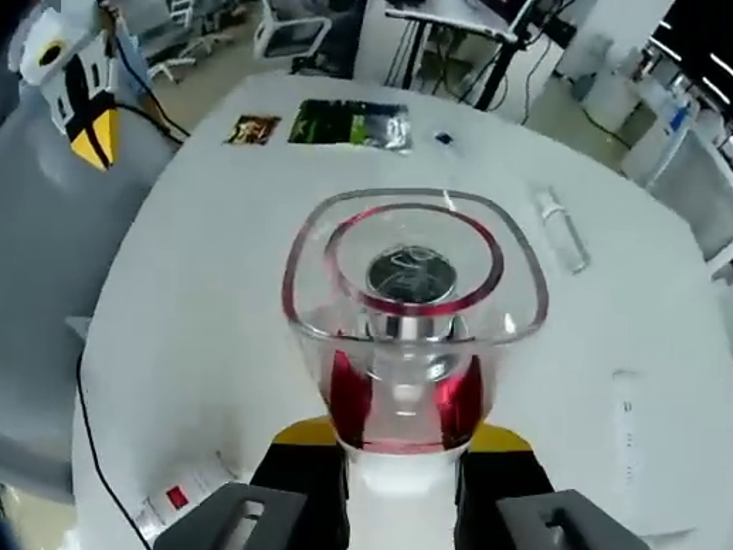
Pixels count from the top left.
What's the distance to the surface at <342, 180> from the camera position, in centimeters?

31.1 cm

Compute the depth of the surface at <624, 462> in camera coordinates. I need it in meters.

0.186 m

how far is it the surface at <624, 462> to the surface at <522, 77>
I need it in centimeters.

198.7 cm

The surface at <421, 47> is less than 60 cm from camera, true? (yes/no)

no

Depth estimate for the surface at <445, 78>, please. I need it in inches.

71.7 in

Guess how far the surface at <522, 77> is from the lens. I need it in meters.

1.374 m

